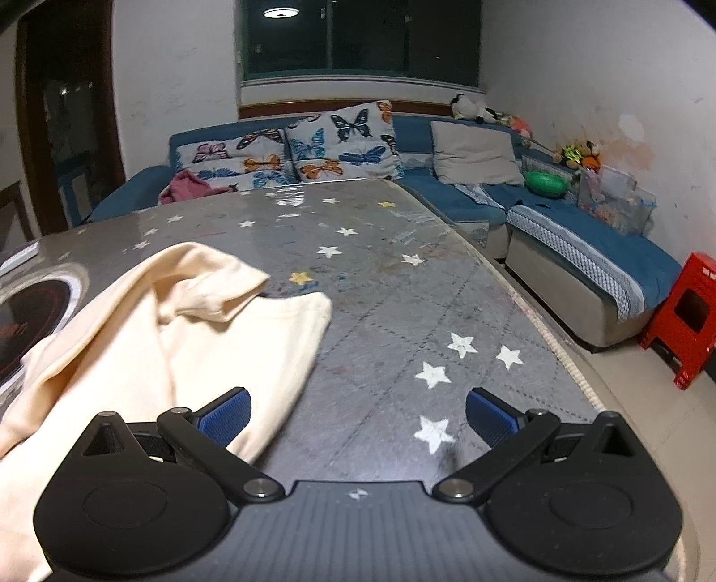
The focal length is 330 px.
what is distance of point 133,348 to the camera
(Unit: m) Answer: 0.18
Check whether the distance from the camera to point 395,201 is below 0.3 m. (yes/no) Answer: No
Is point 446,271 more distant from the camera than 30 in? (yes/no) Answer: No
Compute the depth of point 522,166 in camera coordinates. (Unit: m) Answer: 1.95
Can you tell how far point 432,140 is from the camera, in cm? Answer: 187
